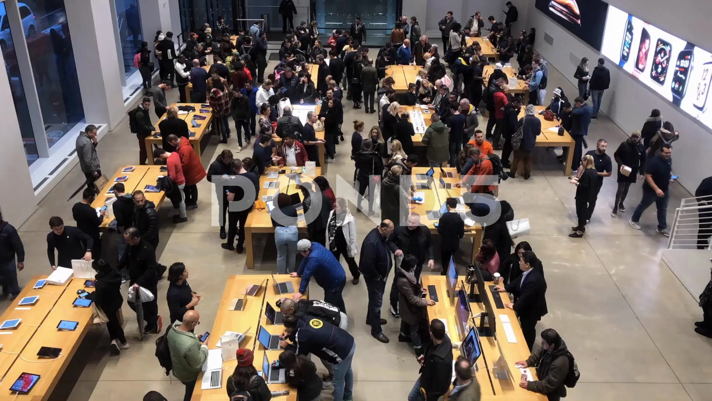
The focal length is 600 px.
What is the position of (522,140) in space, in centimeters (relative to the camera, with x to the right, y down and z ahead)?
(310, -112, 1112)

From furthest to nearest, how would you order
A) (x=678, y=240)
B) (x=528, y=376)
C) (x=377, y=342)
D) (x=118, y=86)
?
(x=118, y=86), (x=678, y=240), (x=377, y=342), (x=528, y=376)

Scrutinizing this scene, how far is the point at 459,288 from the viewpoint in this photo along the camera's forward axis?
22.6ft

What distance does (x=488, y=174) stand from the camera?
9312mm

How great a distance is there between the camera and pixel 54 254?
7750 millimetres

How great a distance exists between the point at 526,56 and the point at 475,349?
12966 mm

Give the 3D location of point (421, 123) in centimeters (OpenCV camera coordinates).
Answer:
(130, -154, 1195)

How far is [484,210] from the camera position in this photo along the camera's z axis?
8242 mm

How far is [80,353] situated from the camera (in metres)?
7.15

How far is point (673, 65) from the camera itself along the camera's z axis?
38.1ft

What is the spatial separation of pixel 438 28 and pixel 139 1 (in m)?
11.1

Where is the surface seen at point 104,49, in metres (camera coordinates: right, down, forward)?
(-5.51, -3.29, 13.08)

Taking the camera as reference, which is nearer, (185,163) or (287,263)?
(287,263)

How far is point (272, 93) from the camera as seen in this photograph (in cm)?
1241

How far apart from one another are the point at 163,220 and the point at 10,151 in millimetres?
2611

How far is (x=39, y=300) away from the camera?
22.7 feet

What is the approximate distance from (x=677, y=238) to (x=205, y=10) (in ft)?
55.5

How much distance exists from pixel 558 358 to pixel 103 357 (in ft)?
16.8

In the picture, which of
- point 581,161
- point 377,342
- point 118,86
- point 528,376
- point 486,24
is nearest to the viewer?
point 528,376

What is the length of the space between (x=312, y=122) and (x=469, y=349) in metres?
6.63

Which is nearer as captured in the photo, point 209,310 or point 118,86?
point 209,310

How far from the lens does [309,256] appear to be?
22.4 ft

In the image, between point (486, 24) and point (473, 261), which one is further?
point (486, 24)
